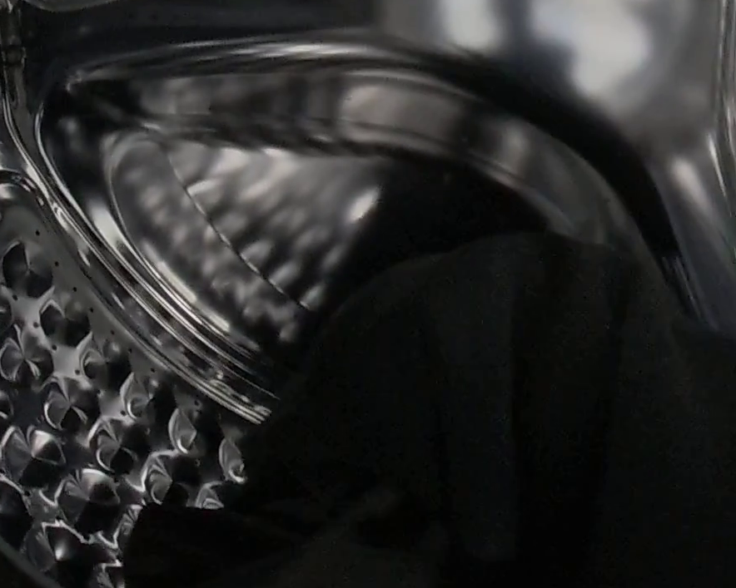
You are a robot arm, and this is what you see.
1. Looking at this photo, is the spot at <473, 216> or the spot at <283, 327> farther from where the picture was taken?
The spot at <283, 327>
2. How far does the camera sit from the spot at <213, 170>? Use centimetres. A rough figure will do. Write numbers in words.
Nineteen centimetres
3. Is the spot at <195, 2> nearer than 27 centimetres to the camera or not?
Yes
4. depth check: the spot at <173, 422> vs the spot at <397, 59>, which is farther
The spot at <173, 422>
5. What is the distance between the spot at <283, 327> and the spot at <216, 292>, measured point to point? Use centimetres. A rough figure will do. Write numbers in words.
Four centimetres
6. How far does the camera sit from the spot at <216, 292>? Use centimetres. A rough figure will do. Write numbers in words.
Twenty-two centimetres
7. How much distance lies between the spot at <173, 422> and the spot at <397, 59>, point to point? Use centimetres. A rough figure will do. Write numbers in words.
Twenty centimetres
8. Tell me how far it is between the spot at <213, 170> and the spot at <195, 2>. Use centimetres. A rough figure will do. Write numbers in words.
Seven centimetres
